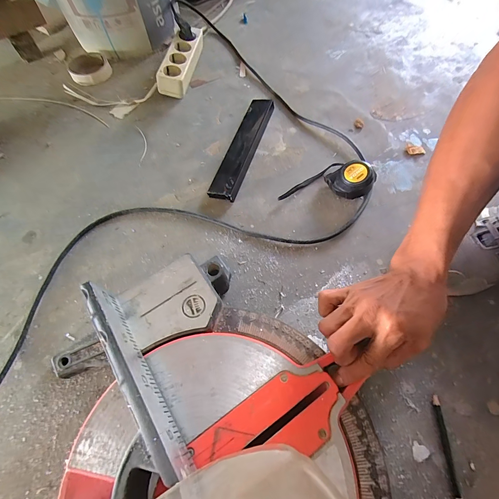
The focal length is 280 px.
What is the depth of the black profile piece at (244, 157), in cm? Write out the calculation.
Edges: (264, 99), (220, 198)
Actual span ~ 20.7 cm
Span in pixels = sqrt((264 - 220)**2 + (198 - 99)**2) = 108 px
Depth = focal length * actual span / span in pixels = 280 * 20.7 / 108 = 53.7 cm
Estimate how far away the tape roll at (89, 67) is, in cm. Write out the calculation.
Edges: (67, 69), (112, 69)
Actual span ~ 10.7 cm
Span in pixels = 112 - 67 = 45 px
Depth = focal length * actual span / span in pixels = 280 * 10.7 / 45 = 66.6 cm
